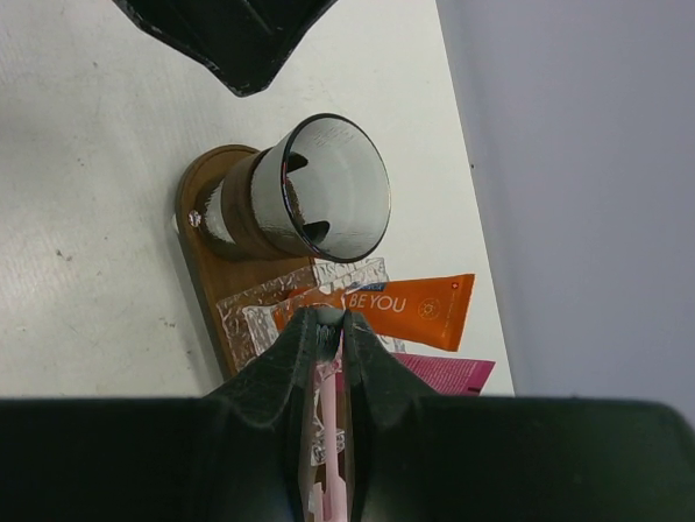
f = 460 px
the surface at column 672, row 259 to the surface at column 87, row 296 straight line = 22 in.
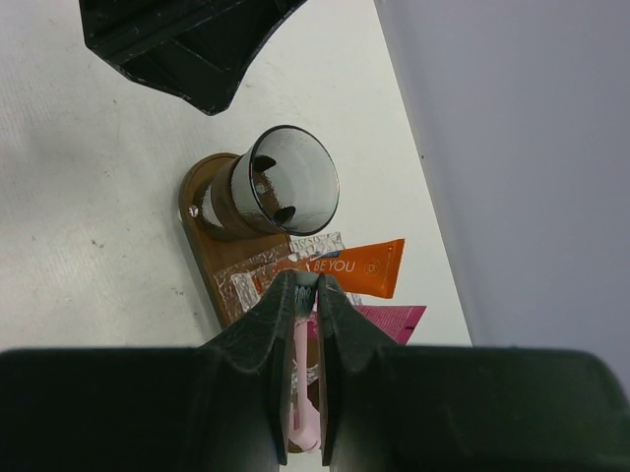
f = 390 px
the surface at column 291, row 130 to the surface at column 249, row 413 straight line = 10 in.
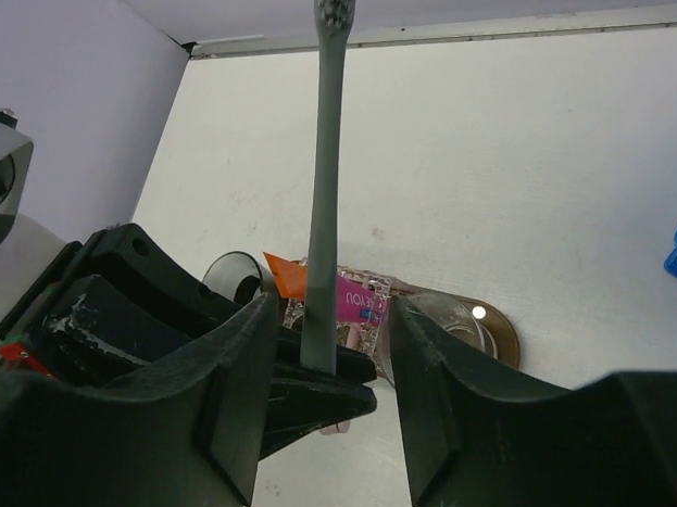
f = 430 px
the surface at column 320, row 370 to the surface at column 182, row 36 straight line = 33 in.
